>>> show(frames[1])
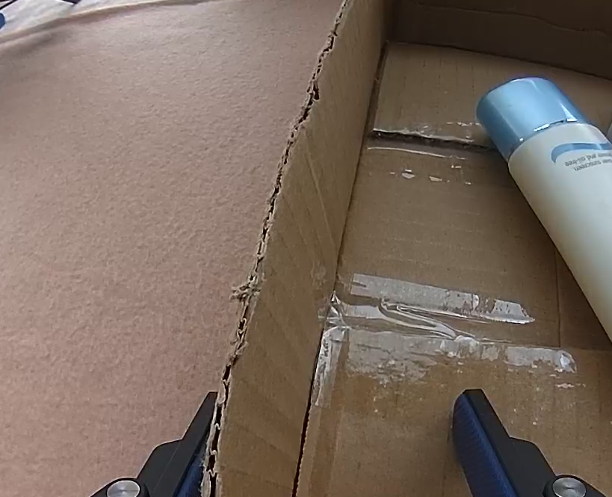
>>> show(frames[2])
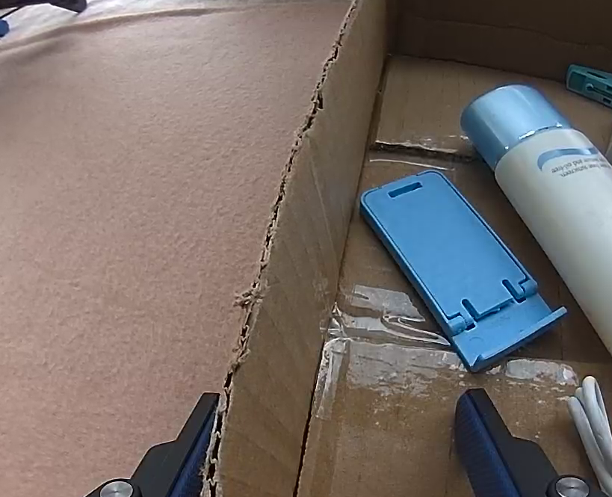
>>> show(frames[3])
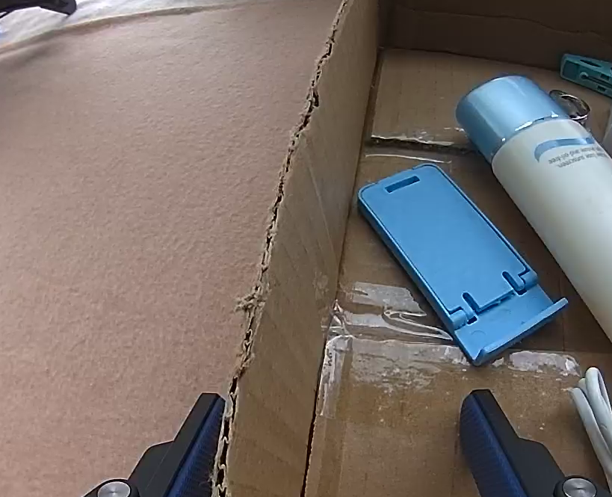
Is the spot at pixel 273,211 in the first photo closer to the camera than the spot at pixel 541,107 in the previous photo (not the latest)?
yes

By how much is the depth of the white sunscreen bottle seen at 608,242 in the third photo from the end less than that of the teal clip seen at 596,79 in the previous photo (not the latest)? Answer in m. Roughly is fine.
0.07

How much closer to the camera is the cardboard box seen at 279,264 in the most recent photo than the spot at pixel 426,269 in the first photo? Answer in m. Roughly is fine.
0.06

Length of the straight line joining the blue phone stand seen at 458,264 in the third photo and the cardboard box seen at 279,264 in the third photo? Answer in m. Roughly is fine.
0.07

